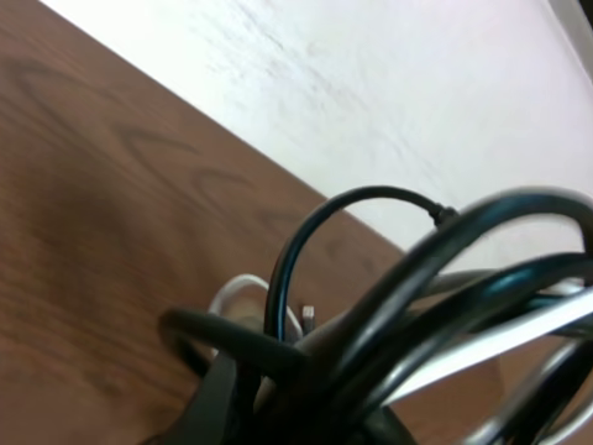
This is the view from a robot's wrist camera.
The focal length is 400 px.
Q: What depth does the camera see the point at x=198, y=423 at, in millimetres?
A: Approx. 60 millimetres.
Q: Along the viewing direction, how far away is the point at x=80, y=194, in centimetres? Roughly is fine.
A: Approx. 35 centimetres.
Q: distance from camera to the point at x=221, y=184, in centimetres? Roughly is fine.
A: Approx. 49 centimetres.
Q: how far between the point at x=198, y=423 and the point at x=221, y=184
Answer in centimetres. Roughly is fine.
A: Approx. 45 centimetres.
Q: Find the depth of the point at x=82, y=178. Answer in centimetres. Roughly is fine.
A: Approx. 36 centimetres.
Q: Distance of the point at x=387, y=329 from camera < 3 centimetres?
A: No.
